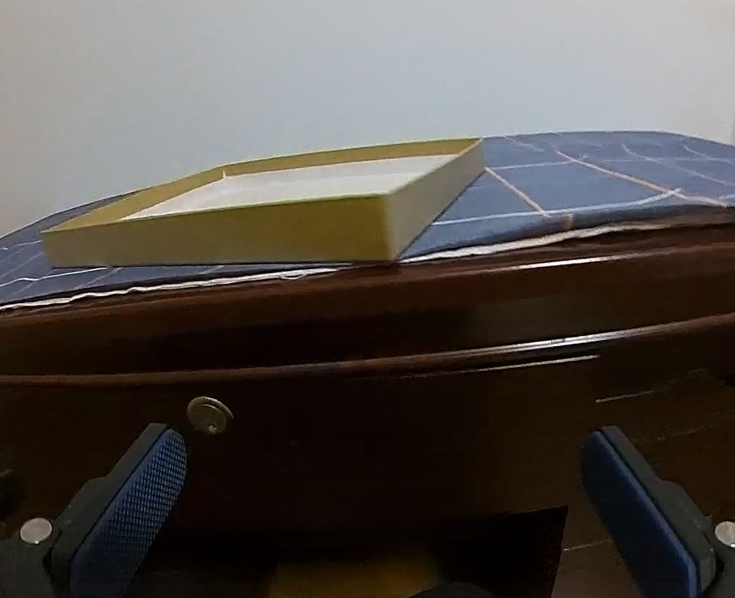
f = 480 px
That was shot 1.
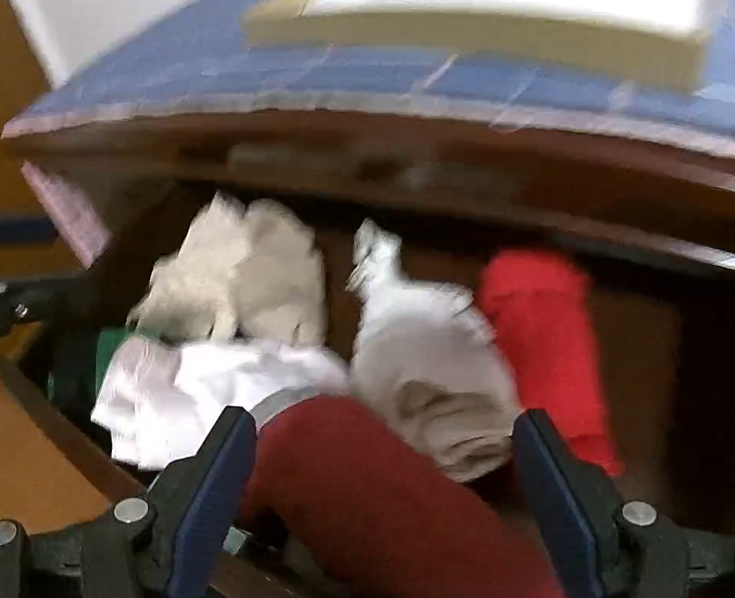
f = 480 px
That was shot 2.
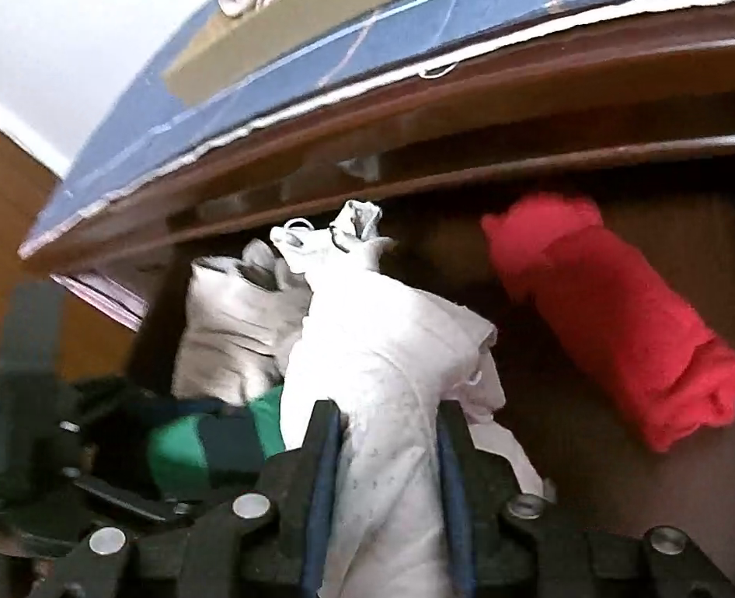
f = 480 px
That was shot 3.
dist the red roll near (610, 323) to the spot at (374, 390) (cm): 12.4
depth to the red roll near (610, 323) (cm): 18.6
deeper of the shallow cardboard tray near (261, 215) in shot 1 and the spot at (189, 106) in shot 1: spot at (189, 106) in shot 1
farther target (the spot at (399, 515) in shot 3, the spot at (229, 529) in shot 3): spot at (399, 515) in shot 3
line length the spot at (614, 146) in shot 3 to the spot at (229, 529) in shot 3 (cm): 17.1
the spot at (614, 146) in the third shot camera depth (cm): 15.6
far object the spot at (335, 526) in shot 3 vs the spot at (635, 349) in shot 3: spot at (635, 349) in shot 3
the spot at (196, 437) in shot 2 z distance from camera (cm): 20.1
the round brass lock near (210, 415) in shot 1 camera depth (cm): 24.4
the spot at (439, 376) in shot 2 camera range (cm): 20.8
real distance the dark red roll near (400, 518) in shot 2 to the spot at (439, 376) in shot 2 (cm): 7.2
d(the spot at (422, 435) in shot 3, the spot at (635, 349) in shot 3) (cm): 11.8
